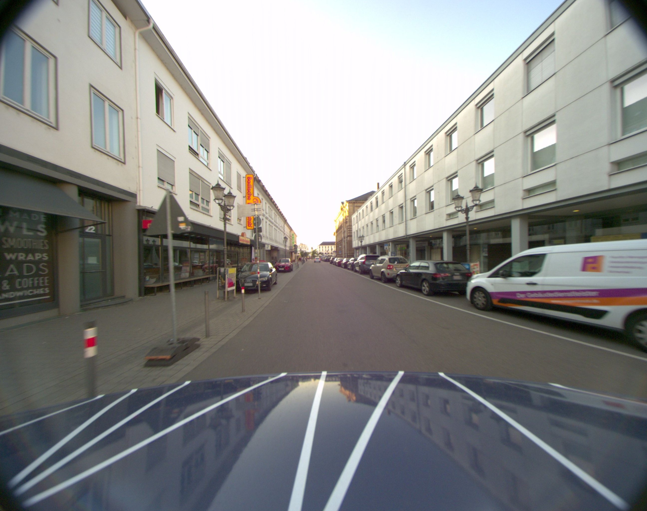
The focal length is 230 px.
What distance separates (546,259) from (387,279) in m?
8.25

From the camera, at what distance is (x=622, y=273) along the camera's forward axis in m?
3.77

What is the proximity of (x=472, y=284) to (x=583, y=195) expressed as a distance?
6345 mm

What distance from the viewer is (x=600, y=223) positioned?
14214mm

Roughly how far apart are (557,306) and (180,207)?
49.4ft

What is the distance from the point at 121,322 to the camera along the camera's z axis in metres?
6.32

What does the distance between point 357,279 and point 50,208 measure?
47.2ft

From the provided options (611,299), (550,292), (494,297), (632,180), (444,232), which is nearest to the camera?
(611,299)

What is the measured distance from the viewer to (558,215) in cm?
1114

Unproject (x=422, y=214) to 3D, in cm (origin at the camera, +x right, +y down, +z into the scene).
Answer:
(906, -408, 2111)

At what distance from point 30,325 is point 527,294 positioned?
12.3 meters

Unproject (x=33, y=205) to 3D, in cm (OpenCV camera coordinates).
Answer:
(-685, -124, 535)

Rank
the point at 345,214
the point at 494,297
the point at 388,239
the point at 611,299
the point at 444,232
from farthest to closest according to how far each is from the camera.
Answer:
the point at 345,214
the point at 388,239
the point at 444,232
the point at 494,297
the point at 611,299

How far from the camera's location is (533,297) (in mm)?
5015

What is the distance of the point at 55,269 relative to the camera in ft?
21.3

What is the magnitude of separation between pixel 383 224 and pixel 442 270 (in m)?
25.5

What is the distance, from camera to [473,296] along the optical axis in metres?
6.71

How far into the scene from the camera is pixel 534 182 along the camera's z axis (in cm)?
1040

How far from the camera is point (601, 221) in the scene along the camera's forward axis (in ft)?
43.1

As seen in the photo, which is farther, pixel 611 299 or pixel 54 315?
pixel 54 315

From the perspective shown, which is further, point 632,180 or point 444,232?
point 444,232

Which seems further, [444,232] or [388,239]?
[388,239]

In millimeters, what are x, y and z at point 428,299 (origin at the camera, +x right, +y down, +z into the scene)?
(4012, 1601, 8743)
